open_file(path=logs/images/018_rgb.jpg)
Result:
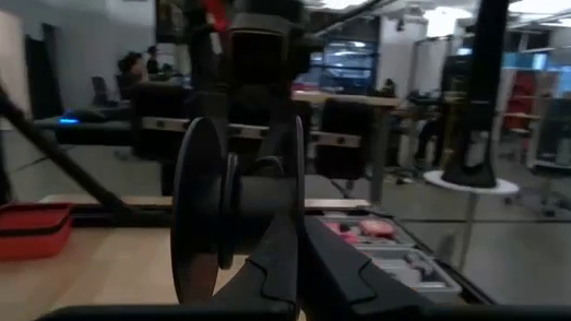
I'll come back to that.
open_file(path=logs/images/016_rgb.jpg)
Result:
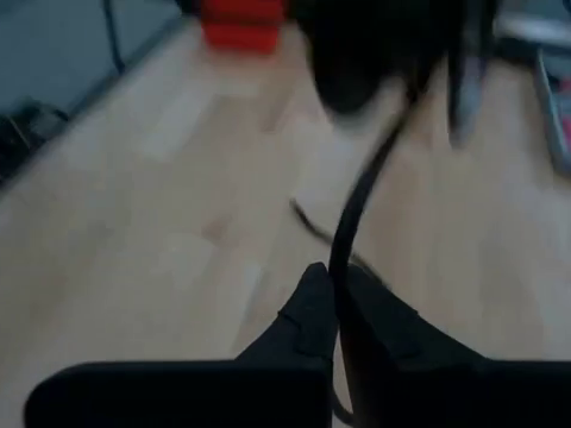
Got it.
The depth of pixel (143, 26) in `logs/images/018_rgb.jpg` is 16.2 feet.
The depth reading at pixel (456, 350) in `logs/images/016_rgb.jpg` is 0.2 feet.
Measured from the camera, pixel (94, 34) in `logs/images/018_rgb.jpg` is 15.7 feet away.
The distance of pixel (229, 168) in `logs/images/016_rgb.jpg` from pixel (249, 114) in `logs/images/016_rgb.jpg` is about 0.3 feet.
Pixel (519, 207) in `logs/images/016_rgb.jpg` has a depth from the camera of 1.2 feet.
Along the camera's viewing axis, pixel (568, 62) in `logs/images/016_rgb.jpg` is 1.7 feet out.
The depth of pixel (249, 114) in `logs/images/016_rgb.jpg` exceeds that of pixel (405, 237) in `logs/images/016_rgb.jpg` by 0.3 feet.
